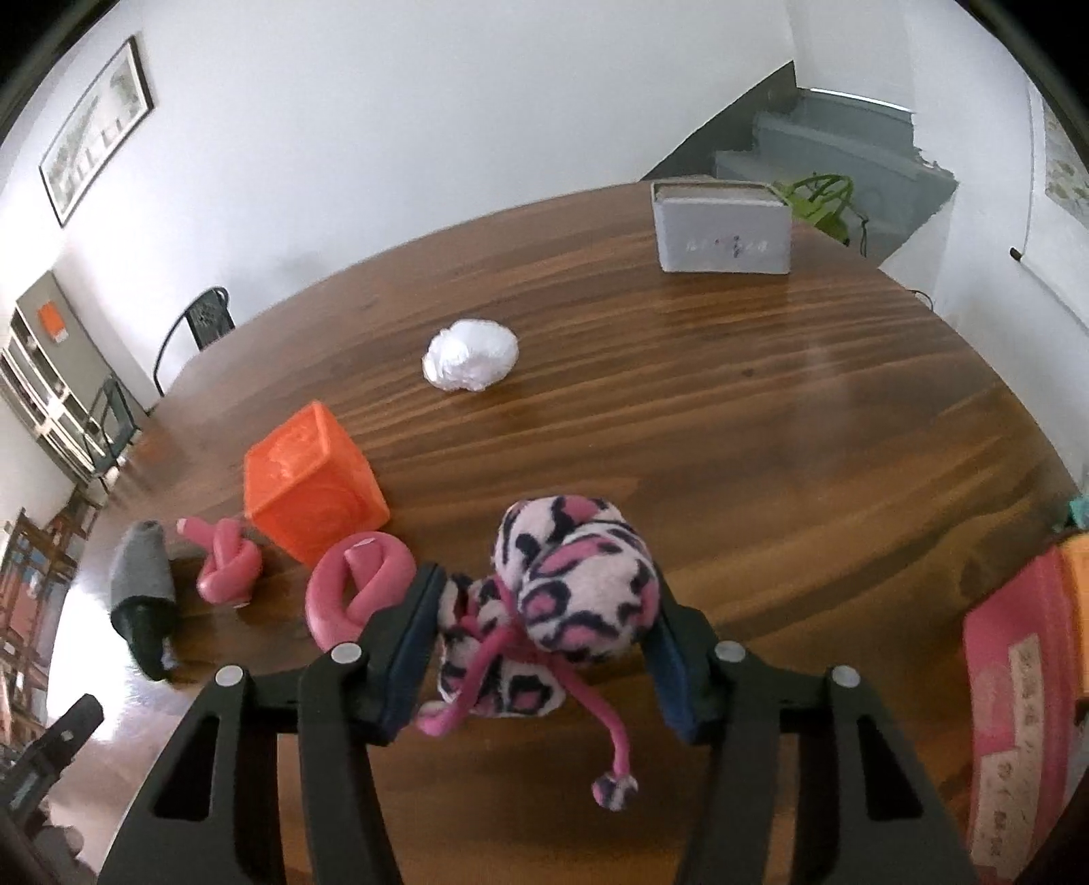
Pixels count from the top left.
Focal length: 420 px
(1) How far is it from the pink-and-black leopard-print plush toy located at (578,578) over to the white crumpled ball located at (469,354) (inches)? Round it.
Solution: 6 in
